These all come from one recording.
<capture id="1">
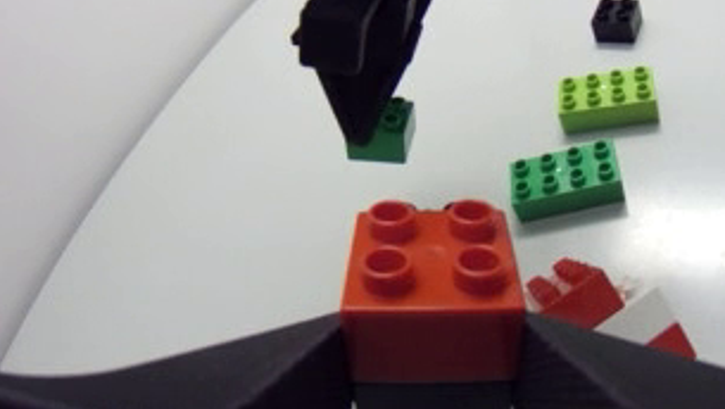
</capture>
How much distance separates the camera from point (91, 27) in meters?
0.605 m

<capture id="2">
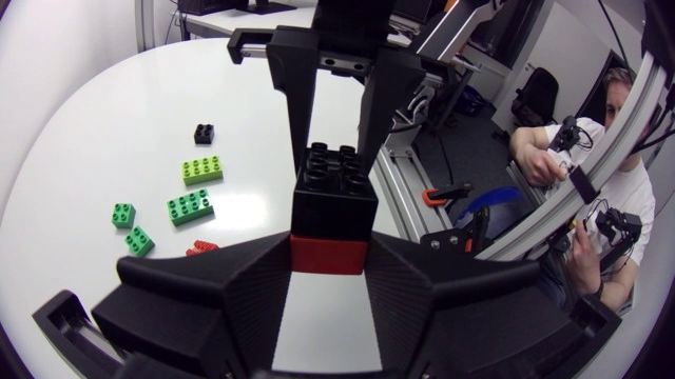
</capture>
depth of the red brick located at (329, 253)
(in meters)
0.093 m

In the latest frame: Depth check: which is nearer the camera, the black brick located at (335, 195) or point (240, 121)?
The black brick located at (335, 195)

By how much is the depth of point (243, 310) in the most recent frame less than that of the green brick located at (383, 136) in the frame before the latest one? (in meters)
0.222 m

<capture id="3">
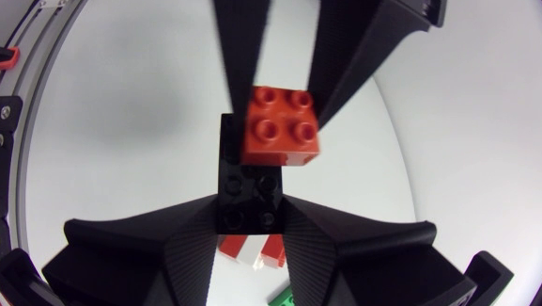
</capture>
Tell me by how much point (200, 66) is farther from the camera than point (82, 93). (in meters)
0.111 m

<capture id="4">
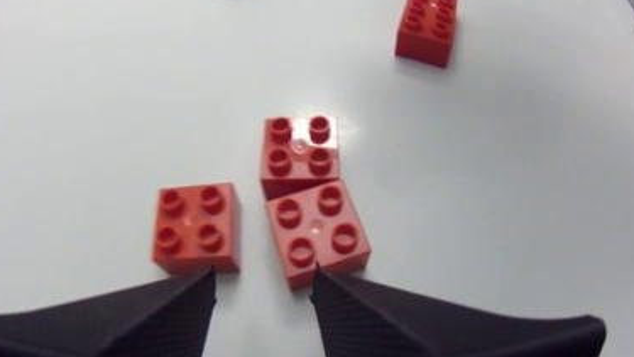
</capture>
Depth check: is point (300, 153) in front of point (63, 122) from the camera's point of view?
Yes

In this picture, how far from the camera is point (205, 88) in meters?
0.202 m

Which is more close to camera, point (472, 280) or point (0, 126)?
Point (472, 280)

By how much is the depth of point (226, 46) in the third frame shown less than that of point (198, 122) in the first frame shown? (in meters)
0.543 m

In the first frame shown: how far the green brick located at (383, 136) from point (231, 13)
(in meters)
0.603 m

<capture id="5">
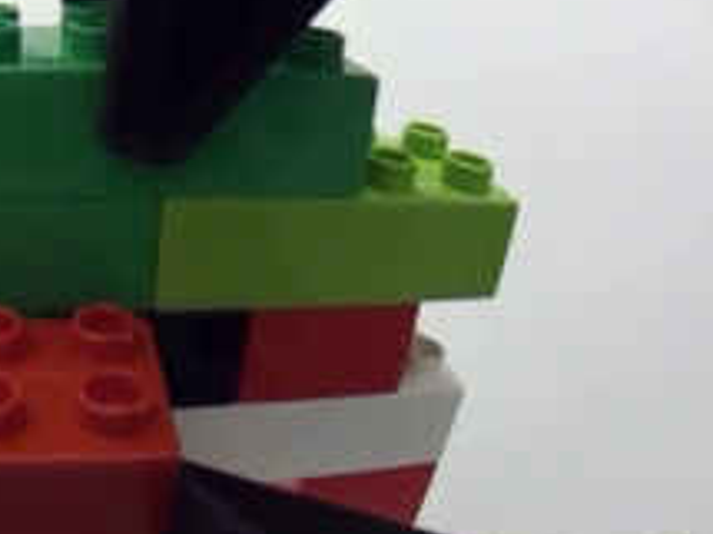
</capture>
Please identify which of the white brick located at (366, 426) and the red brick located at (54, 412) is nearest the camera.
The red brick

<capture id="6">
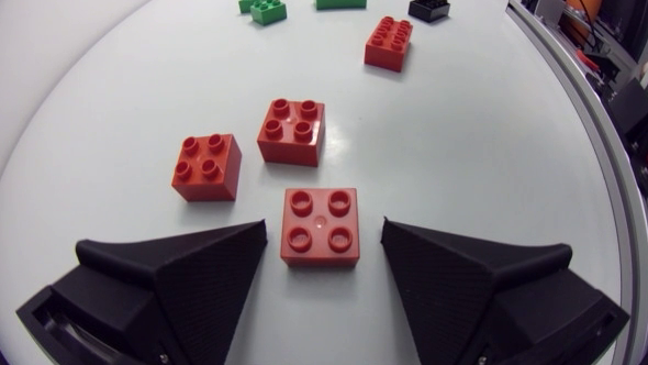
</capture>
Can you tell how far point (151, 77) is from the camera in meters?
0.197 m

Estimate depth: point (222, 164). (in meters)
0.117 m

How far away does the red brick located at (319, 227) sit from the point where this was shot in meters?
0.111 m

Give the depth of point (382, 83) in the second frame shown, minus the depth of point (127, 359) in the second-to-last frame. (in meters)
0.022 m

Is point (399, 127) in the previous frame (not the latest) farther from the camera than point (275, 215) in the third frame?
Yes

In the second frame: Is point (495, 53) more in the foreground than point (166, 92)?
No

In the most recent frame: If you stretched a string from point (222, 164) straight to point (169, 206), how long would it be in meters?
0.047 m

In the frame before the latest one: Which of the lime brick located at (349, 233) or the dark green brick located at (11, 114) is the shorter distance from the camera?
The dark green brick

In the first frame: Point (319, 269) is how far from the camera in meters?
0.366 m

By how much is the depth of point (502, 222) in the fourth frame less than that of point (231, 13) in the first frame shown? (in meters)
0.615 m

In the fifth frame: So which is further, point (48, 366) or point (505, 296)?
Point (505, 296)

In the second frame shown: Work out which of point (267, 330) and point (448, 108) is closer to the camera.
Point (267, 330)

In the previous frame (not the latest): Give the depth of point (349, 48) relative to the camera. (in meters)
0.382 m

